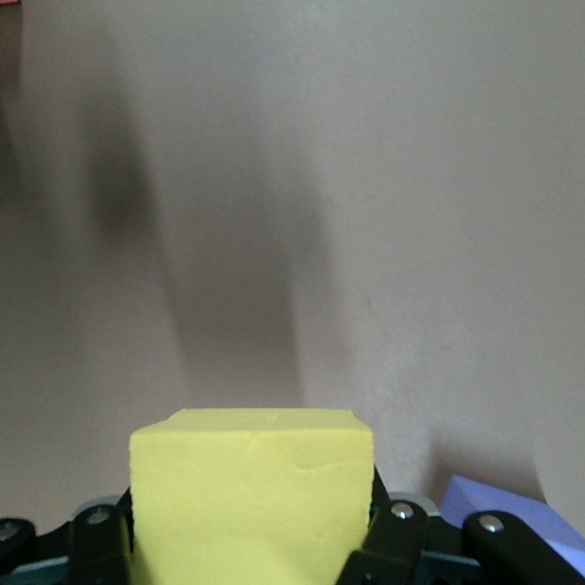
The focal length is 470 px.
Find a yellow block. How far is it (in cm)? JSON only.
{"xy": [249, 496], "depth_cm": 10.9}
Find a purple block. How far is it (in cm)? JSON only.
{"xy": [466, 499], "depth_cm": 25.1}
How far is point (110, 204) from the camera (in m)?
0.29
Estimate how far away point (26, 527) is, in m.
0.11
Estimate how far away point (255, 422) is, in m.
0.12
